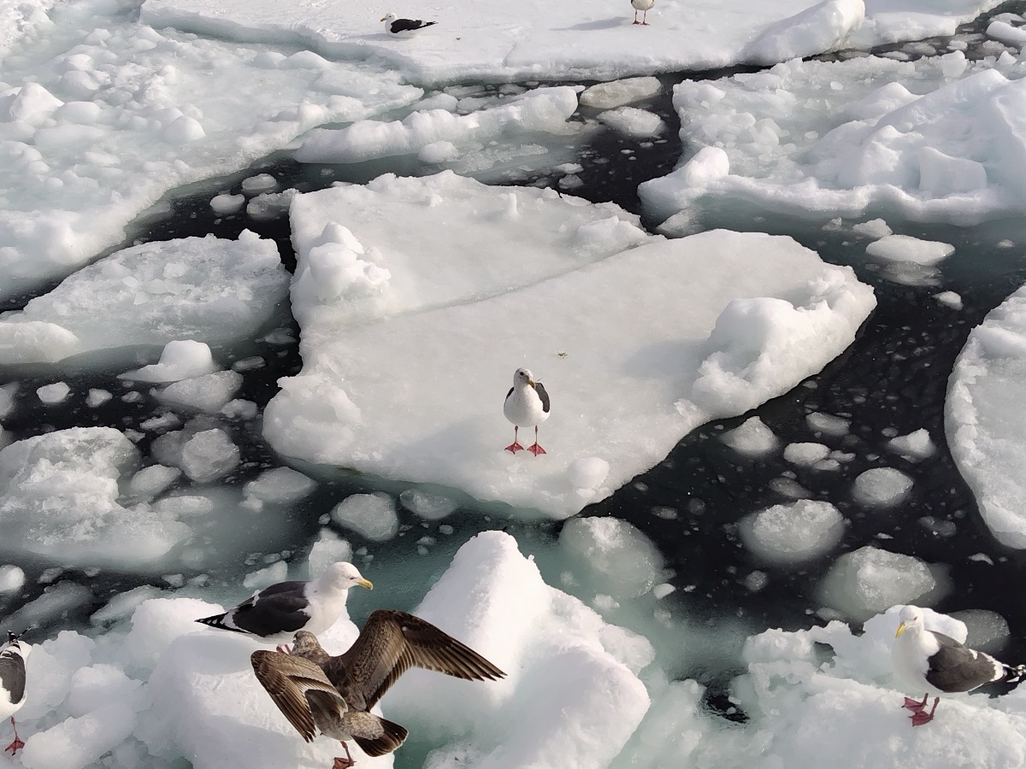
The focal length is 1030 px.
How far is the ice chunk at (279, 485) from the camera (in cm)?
479.7
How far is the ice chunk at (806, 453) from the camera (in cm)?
488.3
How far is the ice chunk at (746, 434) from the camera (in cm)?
498.4
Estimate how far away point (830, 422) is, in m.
5.066
